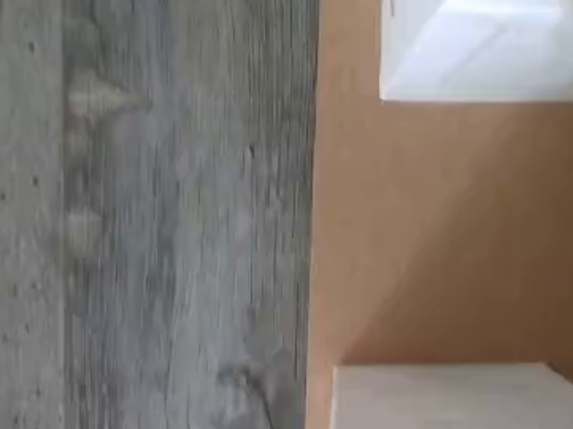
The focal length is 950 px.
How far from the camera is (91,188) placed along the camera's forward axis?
0.36 m

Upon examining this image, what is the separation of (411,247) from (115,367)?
13.5 cm

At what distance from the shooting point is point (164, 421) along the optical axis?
363mm

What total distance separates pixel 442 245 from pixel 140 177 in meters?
0.13

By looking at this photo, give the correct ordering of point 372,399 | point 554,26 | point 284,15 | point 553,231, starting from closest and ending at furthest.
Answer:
point 554,26, point 372,399, point 553,231, point 284,15

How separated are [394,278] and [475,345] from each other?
0.03 metres

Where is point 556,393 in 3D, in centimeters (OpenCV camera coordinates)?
(6.8, 4.5, 23.7)

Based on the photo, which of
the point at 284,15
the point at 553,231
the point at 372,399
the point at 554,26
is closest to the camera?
the point at 554,26

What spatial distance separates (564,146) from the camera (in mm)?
286

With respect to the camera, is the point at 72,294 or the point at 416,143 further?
the point at 72,294

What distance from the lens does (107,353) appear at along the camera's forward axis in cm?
36.3

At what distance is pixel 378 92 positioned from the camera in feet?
0.95

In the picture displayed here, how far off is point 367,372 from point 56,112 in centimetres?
16.0

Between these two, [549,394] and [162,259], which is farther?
[162,259]

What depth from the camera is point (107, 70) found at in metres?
0.36

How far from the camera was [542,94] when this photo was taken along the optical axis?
26.5 cm

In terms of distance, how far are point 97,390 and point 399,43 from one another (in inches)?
7.88

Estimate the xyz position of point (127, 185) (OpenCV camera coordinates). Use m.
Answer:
(-0.059, -0.011, 0.362)

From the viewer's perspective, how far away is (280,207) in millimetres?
362

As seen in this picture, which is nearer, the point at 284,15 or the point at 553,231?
the point at 553,231

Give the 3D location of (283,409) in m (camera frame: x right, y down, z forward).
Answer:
(-0.001, 0.074, 0.363)

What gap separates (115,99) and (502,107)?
5.84 inches

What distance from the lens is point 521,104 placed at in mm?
288
